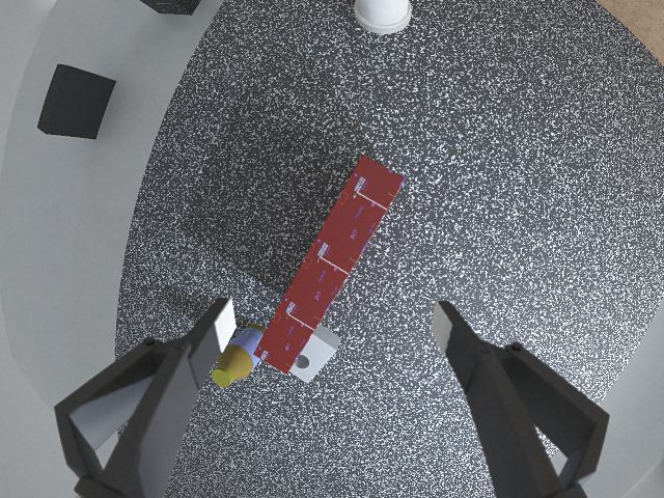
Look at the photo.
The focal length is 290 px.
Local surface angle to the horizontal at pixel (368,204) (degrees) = 0°
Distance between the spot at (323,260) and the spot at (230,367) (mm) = 227 millimeters
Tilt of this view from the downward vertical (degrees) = 14°
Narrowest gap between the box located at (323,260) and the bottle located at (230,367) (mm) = 74 millimeters
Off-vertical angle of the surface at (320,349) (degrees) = 90°
